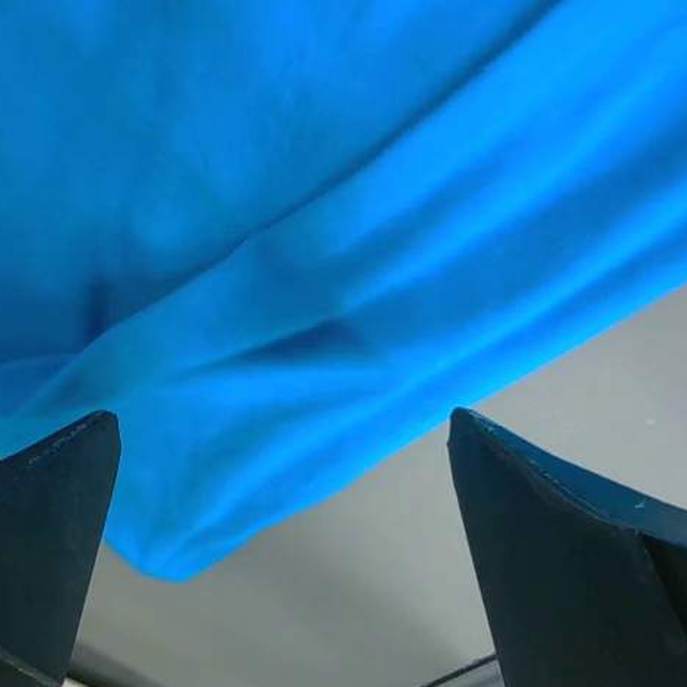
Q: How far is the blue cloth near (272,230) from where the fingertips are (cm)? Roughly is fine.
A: approximately 5 centimeters
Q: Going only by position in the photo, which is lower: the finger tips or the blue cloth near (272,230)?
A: the finger tips
